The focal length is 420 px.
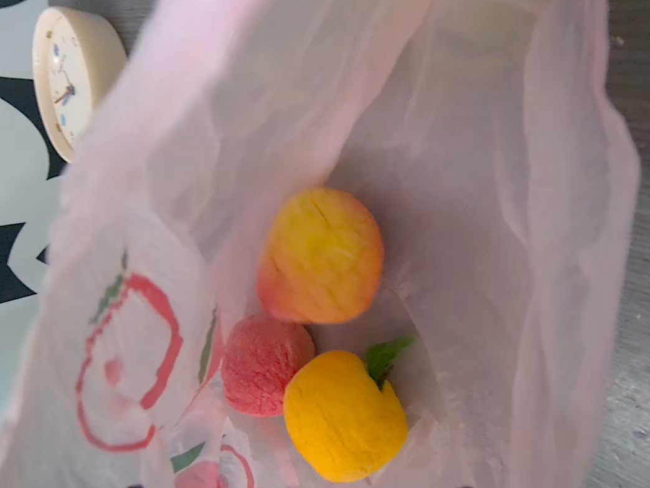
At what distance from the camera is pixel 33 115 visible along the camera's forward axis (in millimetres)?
519

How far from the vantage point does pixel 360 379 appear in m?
0.211

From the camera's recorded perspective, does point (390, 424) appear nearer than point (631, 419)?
No

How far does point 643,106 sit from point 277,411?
0.221 m

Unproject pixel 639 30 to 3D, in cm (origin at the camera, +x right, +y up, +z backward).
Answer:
(10.9, 6.8, -15.4)

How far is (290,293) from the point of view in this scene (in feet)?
0.677

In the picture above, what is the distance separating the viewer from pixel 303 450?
208 millimetres

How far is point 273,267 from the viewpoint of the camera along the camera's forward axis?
0.681ft

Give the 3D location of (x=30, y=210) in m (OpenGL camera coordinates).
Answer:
(-0.387, 0.039, -0.540)

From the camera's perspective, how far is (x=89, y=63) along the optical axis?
351 mm

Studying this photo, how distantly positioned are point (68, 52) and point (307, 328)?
0.315m

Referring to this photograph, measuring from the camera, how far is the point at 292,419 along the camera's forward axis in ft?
0.695

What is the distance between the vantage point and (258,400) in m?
0.241

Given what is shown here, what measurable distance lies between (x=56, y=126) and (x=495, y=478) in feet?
1.532

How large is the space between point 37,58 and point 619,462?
52.2cm
